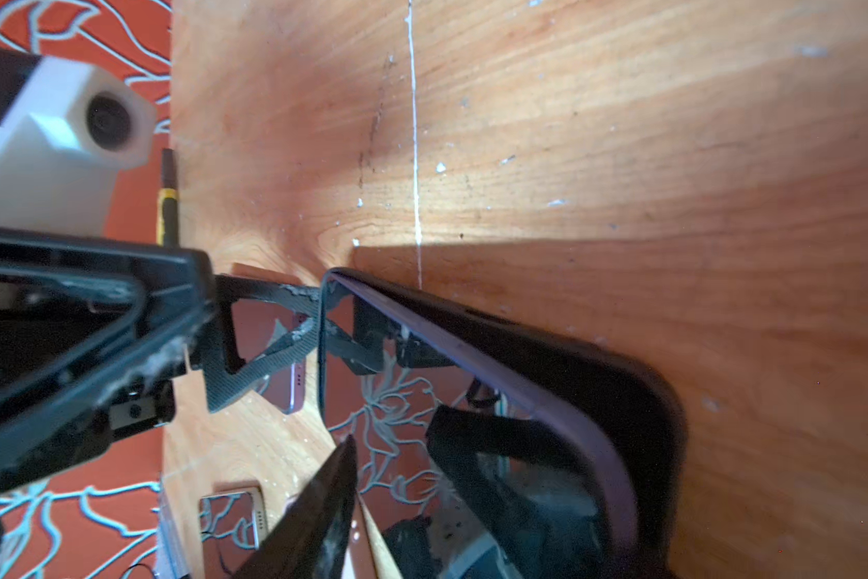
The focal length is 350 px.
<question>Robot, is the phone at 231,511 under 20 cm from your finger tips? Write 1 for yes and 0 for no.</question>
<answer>0</answer>
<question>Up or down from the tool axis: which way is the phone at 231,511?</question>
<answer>down</answer>
